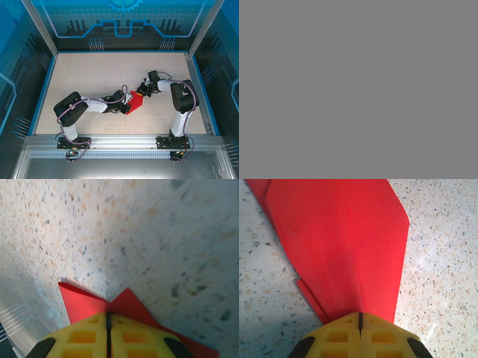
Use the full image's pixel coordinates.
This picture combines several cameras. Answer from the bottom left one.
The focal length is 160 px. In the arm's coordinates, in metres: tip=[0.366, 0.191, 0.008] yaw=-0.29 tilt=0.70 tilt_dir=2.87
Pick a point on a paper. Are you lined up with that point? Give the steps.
Paper: at (81, 302)
Going straight down, the gripper lands at: (111, 318)
Gap right in the picture ≈ -0.024 m
Gap up in the picture ≈ 0.000 m
Picture right, in the arm's axes = (cos(yaw), sin(yaw)) = (cos(-0.29), sin(-0.29)) = (0.958, -0.286)
Picture up, in the arm's axes = (-sin(yaw), cos(yaw)) = (0.286, 0.958)
Move = gap right × picture right + gap up × picture up = -0.024 × (0.958, -0.286) + 0.000 × (0.286, 0.958) = (-0.023, 0.007) m
New position = tip + move = (0.366, 0.191) + (-0.023, 0.007) = (0.343, 0.198) m
Length of the move = √((-0.023)² + 0.007²) = 0.024 m
Lined up (within 0.02 m)? 0.024 ≥ 0.02, so no
